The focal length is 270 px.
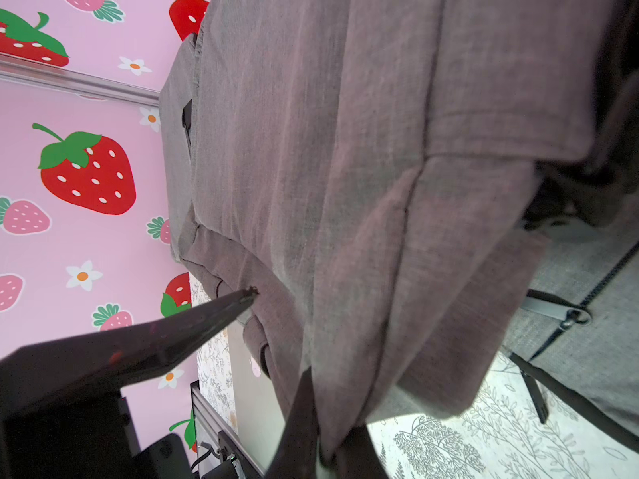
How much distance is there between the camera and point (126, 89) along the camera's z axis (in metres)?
0.665

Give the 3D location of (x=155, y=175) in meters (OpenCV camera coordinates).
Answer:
(-0.442, -0.163, 0.731)

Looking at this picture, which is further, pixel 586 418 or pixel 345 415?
pixel 586 418

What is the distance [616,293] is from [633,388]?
0.041m

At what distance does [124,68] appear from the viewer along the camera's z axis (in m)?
0.607

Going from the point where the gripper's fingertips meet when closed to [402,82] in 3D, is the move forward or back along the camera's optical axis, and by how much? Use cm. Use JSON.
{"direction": "back", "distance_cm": 3.1}

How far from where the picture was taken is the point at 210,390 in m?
0.648

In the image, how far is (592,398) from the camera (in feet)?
0.414

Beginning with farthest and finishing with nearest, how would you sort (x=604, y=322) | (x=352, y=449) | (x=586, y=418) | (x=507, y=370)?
(x=507, y=370)
(x=586, y=418)
(x=604, y=322)
(x=352, y=449)

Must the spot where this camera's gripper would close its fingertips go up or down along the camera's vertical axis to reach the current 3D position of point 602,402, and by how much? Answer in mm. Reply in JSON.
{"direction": "down", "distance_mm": 21}

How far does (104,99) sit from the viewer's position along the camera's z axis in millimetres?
660

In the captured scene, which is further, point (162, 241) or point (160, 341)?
point (162, 241)

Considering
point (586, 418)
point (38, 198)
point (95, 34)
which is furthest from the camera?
point (38, 198)

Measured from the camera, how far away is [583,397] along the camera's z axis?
0.129 metres

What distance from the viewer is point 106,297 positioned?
0.653m

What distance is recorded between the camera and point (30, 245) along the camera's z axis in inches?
22.60

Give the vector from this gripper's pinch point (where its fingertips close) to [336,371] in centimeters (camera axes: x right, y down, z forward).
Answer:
(0.3, -1.4, -1.8)

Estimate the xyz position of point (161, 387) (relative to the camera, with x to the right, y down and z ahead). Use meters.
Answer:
(-0.414, 0.364, 0.719)

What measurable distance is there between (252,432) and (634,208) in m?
0.529

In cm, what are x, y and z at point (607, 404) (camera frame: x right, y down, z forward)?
(13.3, 7.1, 12.2)

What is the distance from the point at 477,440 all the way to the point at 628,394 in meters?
0.103

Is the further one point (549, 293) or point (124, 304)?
point (124, 304)

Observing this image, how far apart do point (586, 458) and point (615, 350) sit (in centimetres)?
7.6

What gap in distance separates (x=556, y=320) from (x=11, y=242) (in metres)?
0.856

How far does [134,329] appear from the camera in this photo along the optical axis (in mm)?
117

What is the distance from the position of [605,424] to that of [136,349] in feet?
0.708

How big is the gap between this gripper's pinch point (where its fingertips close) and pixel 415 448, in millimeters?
193
